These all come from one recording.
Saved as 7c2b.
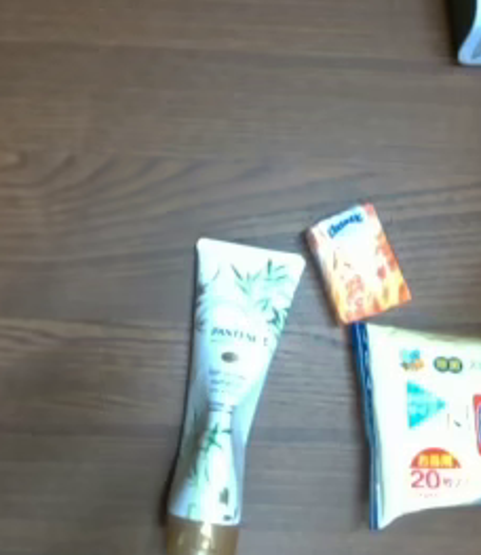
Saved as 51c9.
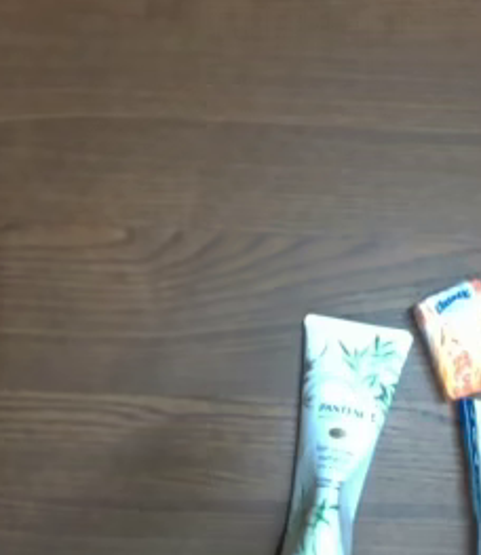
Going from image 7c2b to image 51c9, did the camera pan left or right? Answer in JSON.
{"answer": "left"}
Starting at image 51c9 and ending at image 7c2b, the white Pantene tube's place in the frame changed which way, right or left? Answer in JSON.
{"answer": "left"}
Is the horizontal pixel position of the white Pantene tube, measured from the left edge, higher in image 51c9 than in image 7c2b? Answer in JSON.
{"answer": "yes"}
